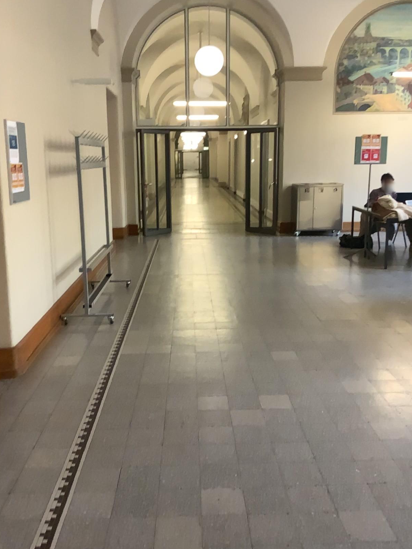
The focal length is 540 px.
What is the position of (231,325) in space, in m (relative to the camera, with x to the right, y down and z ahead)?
(0.23, 0.46, 4.94)

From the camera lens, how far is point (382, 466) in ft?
9.12

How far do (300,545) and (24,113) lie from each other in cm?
345

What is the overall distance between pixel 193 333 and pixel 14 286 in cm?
157

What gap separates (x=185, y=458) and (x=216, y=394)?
776mm

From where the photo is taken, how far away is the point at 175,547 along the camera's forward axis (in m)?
2.23

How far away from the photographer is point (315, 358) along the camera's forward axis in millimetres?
4173

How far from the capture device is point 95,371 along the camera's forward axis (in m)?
3.97

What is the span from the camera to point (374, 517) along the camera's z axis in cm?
240

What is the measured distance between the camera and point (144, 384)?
3751 millimetres

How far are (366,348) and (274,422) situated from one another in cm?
147

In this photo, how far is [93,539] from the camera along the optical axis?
7.47ft

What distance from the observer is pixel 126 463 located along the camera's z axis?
2.81 meters

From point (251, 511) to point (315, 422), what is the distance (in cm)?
91

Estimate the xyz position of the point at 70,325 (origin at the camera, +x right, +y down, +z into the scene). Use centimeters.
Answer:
(-124, 46, 497)

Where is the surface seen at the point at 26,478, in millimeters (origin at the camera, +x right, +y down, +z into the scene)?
(-871, 992, 2684)

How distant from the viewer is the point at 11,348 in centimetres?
392
